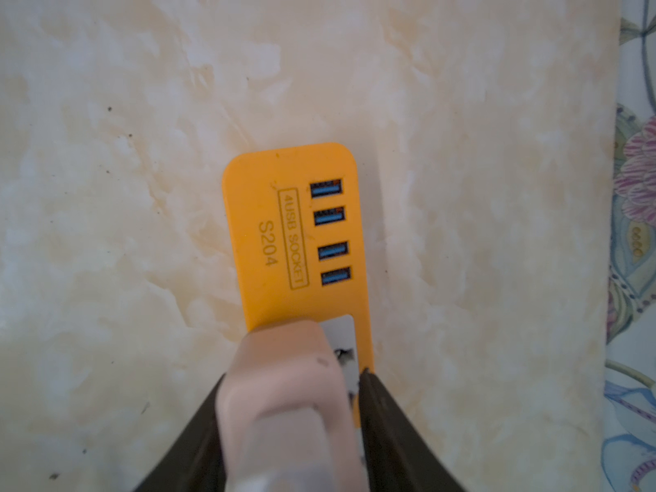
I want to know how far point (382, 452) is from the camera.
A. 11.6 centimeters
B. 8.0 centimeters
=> B
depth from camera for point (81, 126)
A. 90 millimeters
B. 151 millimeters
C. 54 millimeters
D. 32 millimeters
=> A
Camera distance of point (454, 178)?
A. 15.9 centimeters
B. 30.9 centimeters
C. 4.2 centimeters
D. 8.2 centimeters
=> A
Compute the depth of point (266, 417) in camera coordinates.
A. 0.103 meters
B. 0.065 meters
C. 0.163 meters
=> B
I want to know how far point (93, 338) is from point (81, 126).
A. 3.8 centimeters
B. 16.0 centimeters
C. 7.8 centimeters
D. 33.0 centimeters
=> C
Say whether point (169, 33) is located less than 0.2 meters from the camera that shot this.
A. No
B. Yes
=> B
